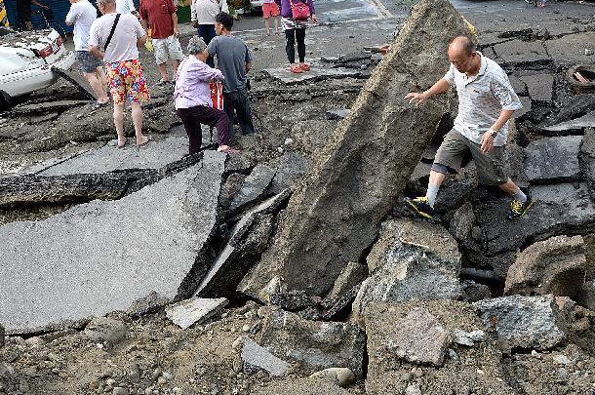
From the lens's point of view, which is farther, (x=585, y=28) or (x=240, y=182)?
(x=585, y=28)

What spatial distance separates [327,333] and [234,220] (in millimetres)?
1737

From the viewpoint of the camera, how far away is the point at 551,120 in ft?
20.7

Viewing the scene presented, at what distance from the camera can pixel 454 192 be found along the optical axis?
493 cm

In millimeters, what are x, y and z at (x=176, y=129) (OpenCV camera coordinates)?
(-1567, -884, 7602)

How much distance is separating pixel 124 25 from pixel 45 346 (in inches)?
155

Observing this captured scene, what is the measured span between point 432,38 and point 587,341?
9.06ft

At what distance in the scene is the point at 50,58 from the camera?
1013 centimetres

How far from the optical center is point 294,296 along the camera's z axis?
435cm

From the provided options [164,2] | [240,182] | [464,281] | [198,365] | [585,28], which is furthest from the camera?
[585,28]

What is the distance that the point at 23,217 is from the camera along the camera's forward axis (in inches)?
229

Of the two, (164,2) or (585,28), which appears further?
(585,28)

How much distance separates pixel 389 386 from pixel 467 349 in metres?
0.48

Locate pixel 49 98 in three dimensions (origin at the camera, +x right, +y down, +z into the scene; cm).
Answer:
(-417, -168, 994)

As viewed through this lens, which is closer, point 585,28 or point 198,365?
point 198,365

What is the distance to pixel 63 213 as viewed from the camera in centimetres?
545

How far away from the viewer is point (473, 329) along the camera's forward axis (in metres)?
3.32

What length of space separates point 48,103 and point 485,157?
7.40m

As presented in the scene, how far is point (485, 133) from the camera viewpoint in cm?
450

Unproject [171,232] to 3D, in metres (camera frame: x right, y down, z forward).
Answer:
(-1.07, 0.30, 5.03)

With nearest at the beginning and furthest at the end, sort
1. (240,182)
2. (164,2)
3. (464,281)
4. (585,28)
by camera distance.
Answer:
(464,281) → (240,182) → (164,2) → (585,28)

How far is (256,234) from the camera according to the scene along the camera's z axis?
4.82 metres

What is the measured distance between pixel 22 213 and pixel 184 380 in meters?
3.21
